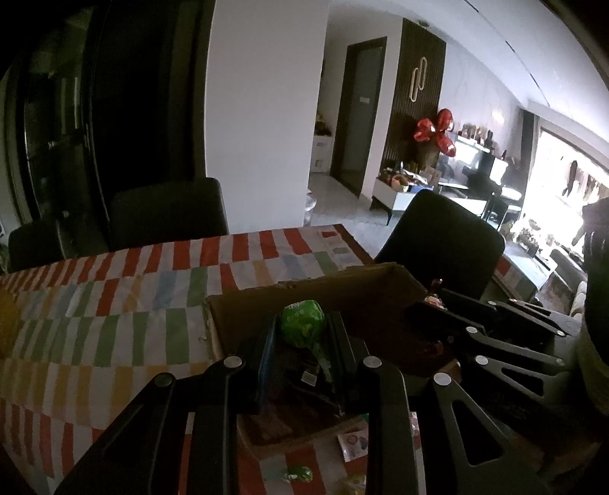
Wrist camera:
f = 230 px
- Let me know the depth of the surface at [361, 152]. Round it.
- ~273 cm
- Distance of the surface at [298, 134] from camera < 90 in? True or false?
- True
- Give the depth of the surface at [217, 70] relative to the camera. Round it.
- ~81 cm
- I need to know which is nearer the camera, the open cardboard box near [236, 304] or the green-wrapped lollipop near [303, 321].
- The green-wrapped lollipop
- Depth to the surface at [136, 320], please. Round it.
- ~33 cm
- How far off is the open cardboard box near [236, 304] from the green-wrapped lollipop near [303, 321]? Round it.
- ~13 cm
